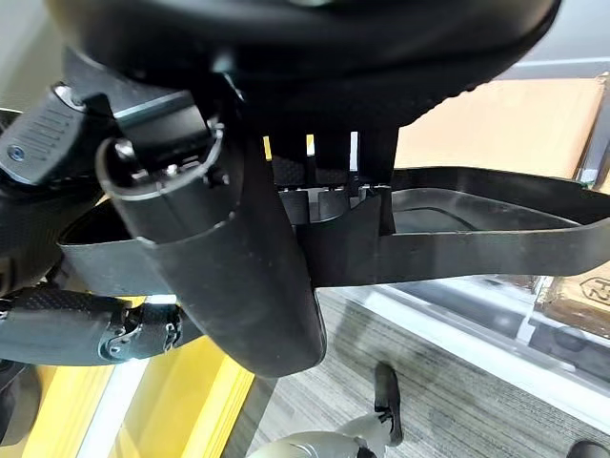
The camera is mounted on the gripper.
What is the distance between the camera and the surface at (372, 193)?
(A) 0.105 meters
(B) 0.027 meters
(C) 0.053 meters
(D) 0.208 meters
(A)
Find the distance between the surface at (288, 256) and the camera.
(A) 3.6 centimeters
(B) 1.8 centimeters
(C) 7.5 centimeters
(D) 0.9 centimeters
(C)
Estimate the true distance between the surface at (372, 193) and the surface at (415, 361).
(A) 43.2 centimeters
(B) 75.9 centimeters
(B)
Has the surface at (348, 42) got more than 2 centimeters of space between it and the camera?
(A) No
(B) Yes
(B)
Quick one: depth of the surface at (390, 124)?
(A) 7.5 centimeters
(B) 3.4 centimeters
(A)
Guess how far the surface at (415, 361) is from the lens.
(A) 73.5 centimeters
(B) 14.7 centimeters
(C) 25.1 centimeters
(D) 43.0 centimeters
(A)
